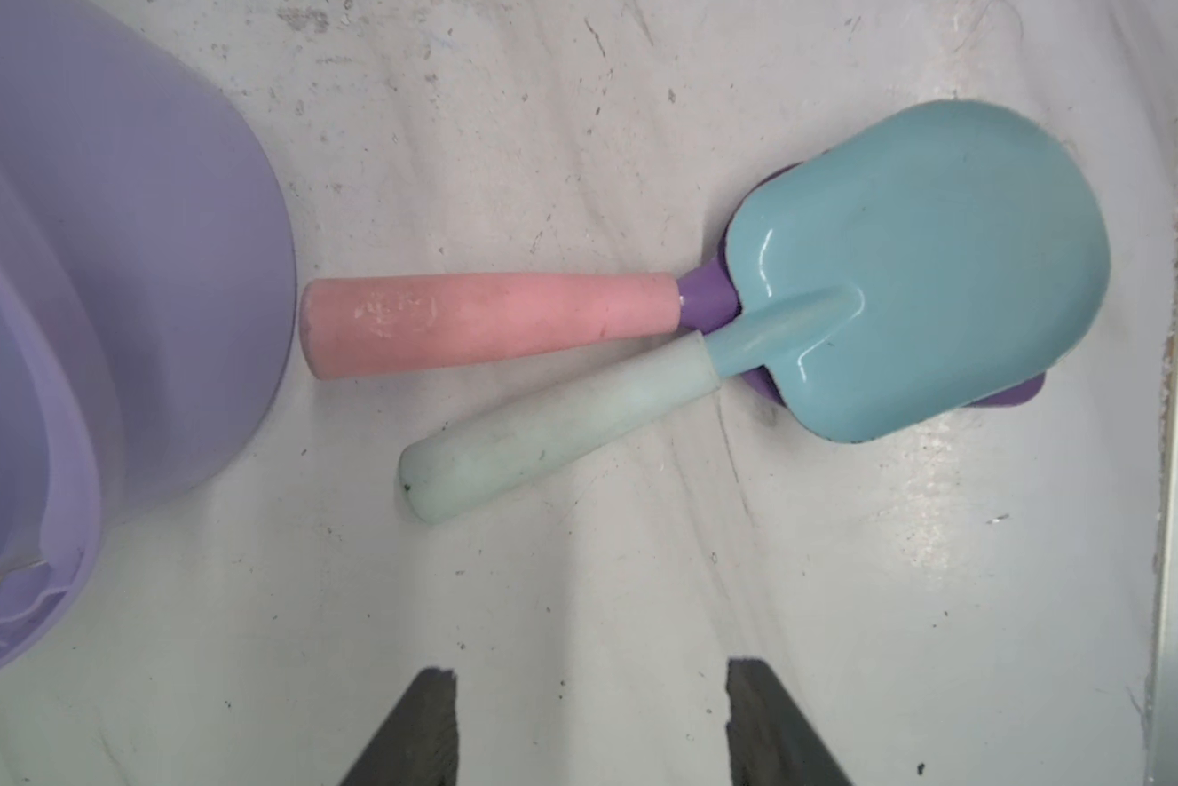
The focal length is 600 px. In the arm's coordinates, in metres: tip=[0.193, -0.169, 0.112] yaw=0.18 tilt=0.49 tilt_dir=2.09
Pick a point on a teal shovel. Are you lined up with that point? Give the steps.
Teal shovel: at (913, 275)
Where the gripper would land: (624, 516)
Gap right in the picture ≈ 0.077 m
Gap up in the picture ≈ 0.067 m
Picture right, in the arm's axes = (cos(yaw), sin(yaw)) = (cos(0.18), sin(0.18)) = (0.984, 0.179)
Picture up, in the arm's axes = (-sin(yaw), cos(yaw)) = (-0.179, 0.984)
Move = gap right * picture right + gap up * picture up = 0.077 * (0.984, 0.179) + 0.067 * (-0.179, 0.984) = (0.064, 0.080) m
New position = tip + move = (0.193, -0.169) + (0.064, 0.080) = (0.257, -0.089) m
Distance to move = sqrt(0.064^2 + 0.080^2) = 0.102 m
Lined up (within 0.02 m)? 0.102 >= 0.02, so no
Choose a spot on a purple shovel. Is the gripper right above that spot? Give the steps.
Purple shovel: at (492, 321)
Where the gripper would land: (624, 516)
Gap right in the picture ≈ -0.029 m
Gap up in the picture ≈ 0.057 m
Picture right, in the arm's axes = (cos(yaw), sin(yaw)) = (cos(0.18), sin(0.18)) = (0.984, 0.179)
Picture up, in the arm's axes = (-sin(yaw), cos(yaw)) = (-0.179, 0.984)
Move = gap right * picture right + gap up * picture up = -0.029 * (0.984, 0.179) + 0.057 * (-0.179, 0.984) = (-0.039, 0.051) m
New position = tip + move = (0.193, -0.169) + (-0.039, 0.051) = (0.154, -0.118) m
Distance to move = sqrt((-0.039)^2 + 0.051^2) = 0.064 m
Lined up (within 0.02 m)? 0.064 >= 0.02, so no
